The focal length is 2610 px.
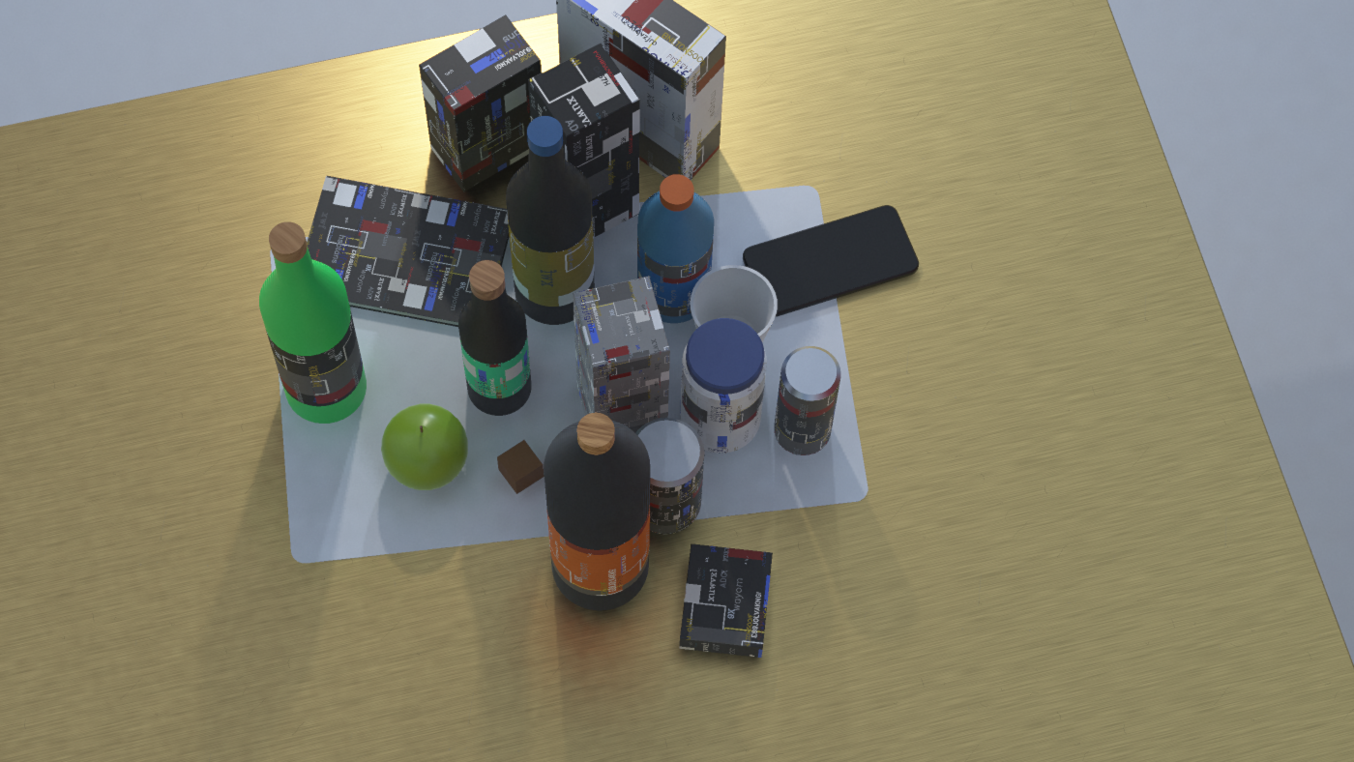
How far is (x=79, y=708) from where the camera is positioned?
2306mm

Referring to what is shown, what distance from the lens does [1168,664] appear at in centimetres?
233.7

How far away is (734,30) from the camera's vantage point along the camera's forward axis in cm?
260.2

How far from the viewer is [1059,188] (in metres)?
2.534

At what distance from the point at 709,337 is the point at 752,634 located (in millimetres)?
266

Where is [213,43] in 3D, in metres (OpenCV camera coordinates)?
(-0.601, -0.437, 3.386)

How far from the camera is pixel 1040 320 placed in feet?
8.121

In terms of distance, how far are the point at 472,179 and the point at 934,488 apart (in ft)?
1.752

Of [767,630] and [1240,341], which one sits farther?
[1240,341]

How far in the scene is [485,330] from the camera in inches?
89.74

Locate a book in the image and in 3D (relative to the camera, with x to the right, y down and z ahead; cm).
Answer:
(404, 247), at (-25.9, -12.7, 248.3)

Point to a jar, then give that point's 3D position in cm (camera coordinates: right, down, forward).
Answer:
(723, 384), at (4.1, 0.3, 228.2)

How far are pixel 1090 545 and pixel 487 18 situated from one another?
1.352m

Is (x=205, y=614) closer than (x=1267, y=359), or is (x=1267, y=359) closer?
(x=205, y=614)

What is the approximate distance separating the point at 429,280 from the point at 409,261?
0.093ft

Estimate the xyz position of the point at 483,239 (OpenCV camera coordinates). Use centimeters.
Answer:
(-18.5, -13.5, 248.8)

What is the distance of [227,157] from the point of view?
2.534 m

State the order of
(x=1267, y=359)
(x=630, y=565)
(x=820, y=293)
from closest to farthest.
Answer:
(x=630, y=565) < (x=820, y=293) < (x=1267, y=359)

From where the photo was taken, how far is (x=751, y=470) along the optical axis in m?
2.407
